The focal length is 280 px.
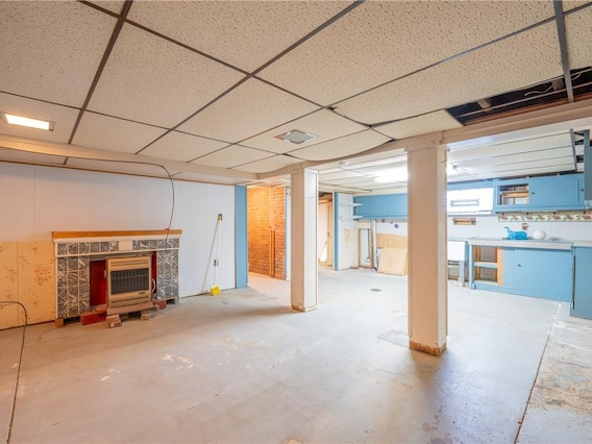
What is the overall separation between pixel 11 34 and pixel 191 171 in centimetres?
287

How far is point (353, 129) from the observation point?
255 centimetres

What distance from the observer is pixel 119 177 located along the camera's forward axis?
14.5 feet

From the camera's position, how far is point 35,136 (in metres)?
2.87

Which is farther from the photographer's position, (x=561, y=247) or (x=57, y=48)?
(x=561, y=247)

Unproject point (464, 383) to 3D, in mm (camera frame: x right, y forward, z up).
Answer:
(1416, 2278, -1353)

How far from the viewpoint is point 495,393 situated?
2.14m

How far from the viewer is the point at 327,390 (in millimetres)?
2195

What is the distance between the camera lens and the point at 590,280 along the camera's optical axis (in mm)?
3789

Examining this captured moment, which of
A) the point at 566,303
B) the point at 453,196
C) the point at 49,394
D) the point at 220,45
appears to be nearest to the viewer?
the point at 220,45

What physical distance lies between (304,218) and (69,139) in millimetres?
2933

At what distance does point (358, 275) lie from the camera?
22.6 feet

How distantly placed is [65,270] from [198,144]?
252 cm

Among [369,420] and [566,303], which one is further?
[566,303]

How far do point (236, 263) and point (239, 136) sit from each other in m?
3.48

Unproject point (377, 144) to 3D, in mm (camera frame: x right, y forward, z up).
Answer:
(905, 3013, 854)

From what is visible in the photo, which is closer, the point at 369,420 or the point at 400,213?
the point at 369,420

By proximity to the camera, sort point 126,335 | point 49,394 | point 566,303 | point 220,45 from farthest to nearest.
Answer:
1. point 566,303
2. point 126,335
3. point 49,394
4. point 220,45

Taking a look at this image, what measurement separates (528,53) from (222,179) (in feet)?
14.9

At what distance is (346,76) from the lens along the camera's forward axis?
1629 mm

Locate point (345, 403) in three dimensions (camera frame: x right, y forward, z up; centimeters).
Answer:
(37, 202, -134)

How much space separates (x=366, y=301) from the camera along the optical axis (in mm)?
4659

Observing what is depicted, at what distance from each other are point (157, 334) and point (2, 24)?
10.2ft
